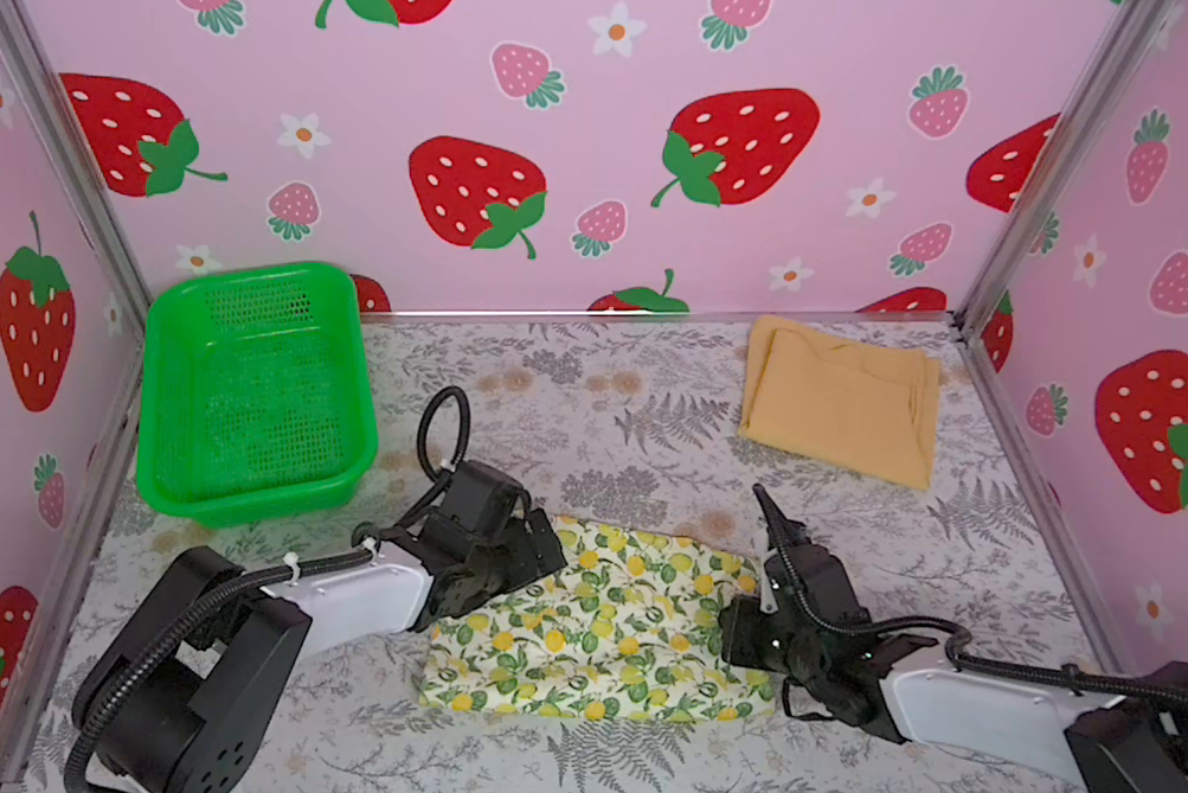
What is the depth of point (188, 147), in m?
1.07
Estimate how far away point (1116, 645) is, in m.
0.98
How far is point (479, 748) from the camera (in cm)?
86.0
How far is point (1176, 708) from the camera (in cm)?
50.1
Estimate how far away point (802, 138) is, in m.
1.07
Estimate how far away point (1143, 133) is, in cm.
94.7
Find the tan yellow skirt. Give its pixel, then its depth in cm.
(873, 409), 112.0 cm
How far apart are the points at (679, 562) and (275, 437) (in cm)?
52.7
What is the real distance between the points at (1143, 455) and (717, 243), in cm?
54.7
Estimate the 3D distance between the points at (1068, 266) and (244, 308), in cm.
105.9
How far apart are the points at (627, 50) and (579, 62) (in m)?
0.06
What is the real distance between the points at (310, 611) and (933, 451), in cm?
87.8
